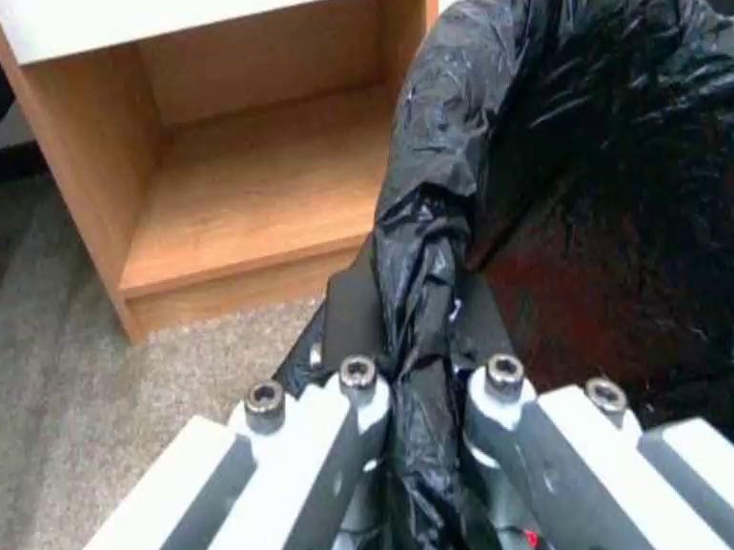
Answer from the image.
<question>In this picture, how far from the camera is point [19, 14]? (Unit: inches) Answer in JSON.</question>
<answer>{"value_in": 15.1}</answer>
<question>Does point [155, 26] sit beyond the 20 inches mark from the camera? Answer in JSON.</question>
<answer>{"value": false}</answer>
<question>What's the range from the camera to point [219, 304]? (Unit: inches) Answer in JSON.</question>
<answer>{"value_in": 23.3}</answer>
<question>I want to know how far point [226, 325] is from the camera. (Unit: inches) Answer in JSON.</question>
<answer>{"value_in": 23.3}</answer>
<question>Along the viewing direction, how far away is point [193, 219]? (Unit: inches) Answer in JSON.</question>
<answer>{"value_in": 24.2}</answer>
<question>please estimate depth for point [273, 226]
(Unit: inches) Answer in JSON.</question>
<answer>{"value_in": 23.3}</answer>
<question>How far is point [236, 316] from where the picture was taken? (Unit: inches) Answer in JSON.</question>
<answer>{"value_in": 23.5}</answer>
